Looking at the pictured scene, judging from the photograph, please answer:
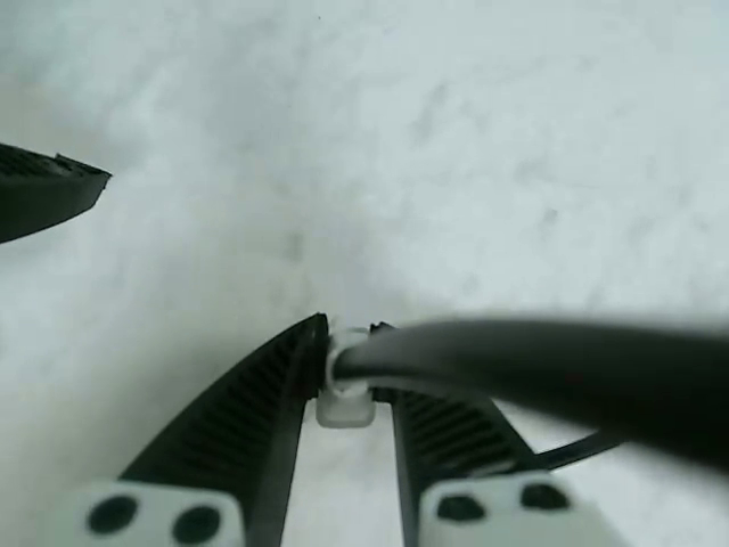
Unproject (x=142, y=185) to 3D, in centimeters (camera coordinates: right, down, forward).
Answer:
(-8.3, -3.1, 18.3)

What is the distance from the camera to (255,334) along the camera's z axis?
0.171 m

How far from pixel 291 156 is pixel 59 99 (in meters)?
0.090

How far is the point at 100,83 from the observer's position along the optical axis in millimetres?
192

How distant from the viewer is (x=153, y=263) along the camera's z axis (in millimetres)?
177

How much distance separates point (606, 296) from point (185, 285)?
141mm

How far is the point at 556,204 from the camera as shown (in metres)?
0.178

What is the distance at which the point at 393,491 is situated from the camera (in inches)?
6.28

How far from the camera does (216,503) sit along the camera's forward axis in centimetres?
7.4

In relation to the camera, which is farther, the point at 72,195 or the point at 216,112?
the point at 216,112

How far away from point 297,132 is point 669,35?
14.0cm

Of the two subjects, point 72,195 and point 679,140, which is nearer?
point 72,195

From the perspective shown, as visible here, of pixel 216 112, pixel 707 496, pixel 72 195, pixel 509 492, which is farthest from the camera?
pixel 216 112

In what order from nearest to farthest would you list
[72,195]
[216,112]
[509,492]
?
[509,492], [72,195], [216,112]

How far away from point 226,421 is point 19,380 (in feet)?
0.377

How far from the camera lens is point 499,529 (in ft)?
0.230

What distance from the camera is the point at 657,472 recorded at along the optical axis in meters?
0.162

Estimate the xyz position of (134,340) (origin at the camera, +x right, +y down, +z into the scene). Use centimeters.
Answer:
(-8.0, 2.2, 17.1)

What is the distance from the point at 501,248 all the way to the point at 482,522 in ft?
0.381

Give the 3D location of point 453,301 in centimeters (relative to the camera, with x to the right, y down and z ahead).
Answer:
(2.6, 0.9, 17.2)

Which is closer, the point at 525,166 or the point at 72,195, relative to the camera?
the point at 72,195

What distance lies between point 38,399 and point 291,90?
13.6cm

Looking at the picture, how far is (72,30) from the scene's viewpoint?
197 millimetres
